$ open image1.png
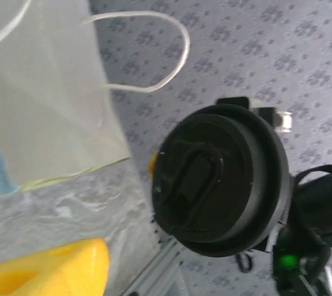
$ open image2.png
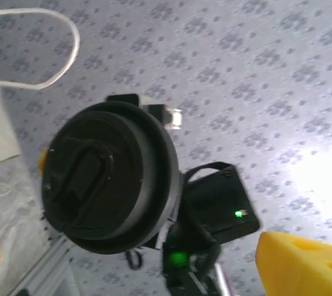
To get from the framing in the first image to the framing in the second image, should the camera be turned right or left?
Right.

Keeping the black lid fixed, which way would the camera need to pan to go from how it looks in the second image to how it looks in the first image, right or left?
Left.

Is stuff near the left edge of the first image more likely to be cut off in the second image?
Yes.

